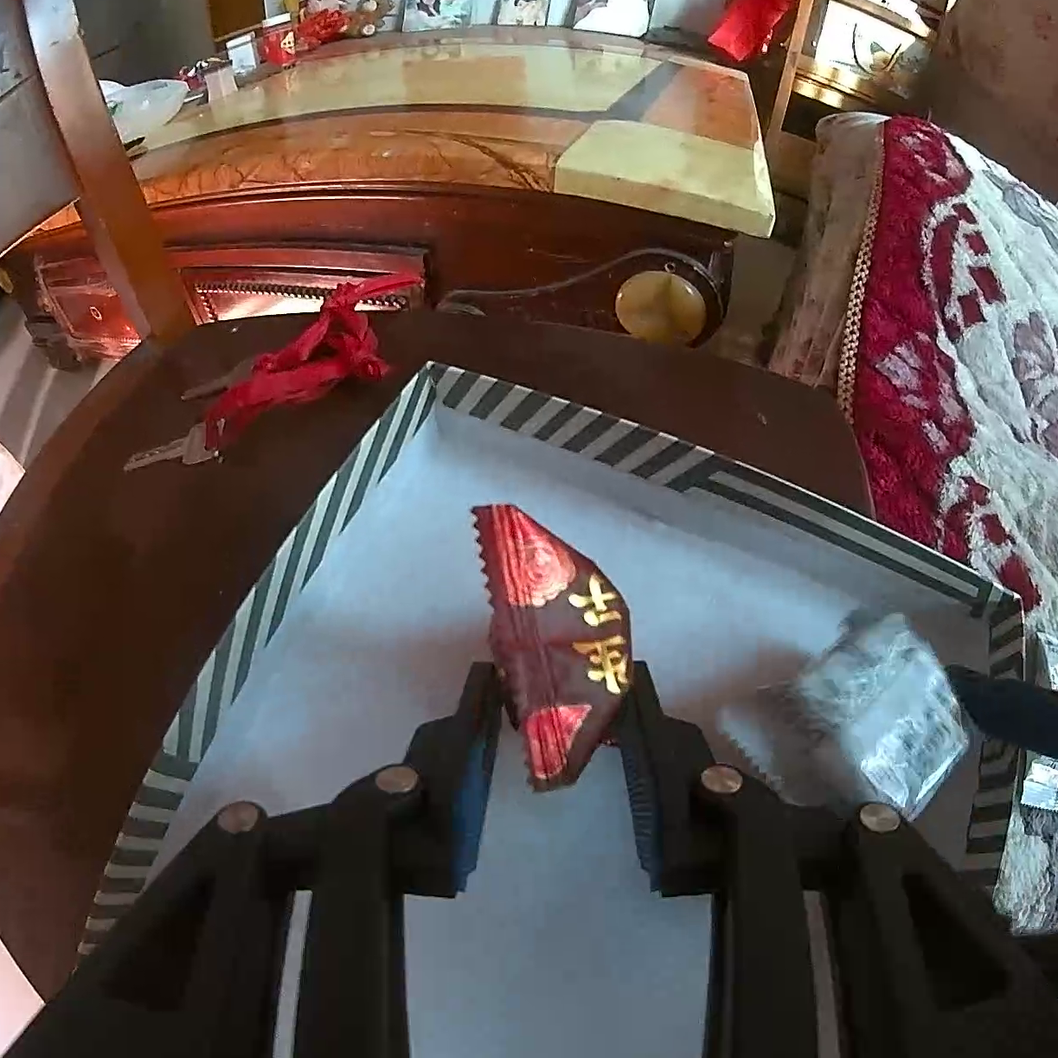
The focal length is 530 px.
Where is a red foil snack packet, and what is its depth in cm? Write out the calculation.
Location: (561, 623)
Endpoints: (546, 531), (578, 776)
Size in pixels = √((578 − 546)² + (776 − 531)²) = 247 px
Physical size ≈ 4.6 cm
Distance = focal length × physical size / size in pixels = 530 × 4.6 / 247 = 9.9 cm
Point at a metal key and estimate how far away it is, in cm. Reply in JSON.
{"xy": [190, 447], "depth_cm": 19.4}
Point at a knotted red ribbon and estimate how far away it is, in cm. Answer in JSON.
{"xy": [291, 373], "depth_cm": 19.9}
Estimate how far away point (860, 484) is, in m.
0.202
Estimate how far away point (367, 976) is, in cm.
4.0
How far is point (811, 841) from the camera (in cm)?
6.4
